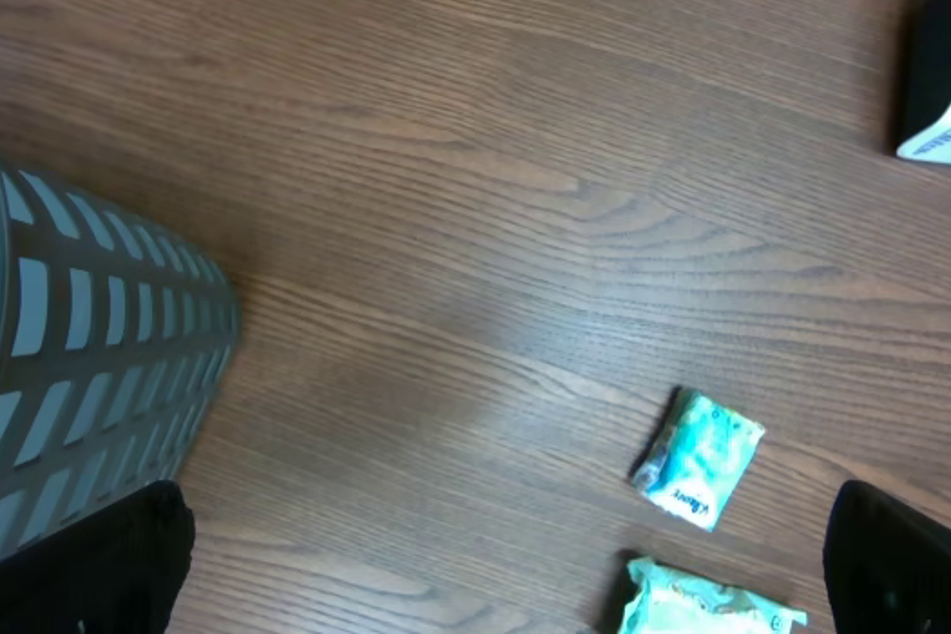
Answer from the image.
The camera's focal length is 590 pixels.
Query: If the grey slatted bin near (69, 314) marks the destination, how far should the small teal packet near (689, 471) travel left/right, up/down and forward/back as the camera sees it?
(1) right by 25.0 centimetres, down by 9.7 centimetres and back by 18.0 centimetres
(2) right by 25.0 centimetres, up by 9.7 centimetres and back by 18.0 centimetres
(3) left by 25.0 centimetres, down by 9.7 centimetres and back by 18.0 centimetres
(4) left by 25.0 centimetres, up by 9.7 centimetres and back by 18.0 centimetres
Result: (4)
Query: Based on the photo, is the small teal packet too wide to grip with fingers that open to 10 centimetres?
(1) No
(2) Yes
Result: (1)
